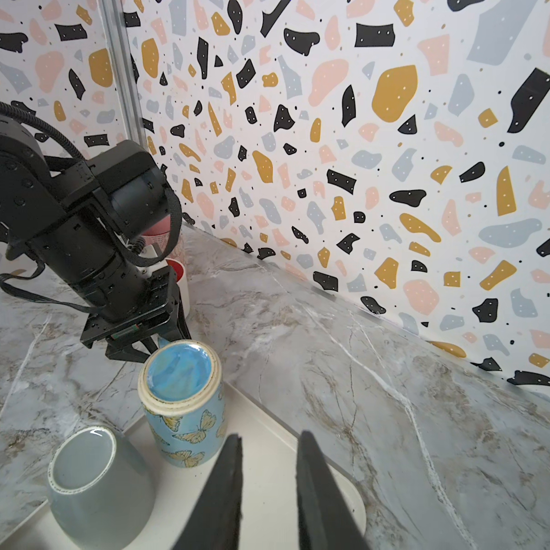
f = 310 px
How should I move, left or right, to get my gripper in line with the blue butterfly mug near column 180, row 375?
Measured against the claw, the blue butterfly mug near column 180, row 375 lies left.
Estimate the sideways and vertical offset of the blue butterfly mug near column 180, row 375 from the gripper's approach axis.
The sideways and vertical offset from the gripper's axis to the blue butterfly mug near column 180, row 375 is 9.4 cm to the left and 14.1 cm down.
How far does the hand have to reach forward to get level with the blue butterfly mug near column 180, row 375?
The blue butterfly mug near column 180, row 375 lies ahead of the gripper tips, along the gripper axis, by 17.7 cm.
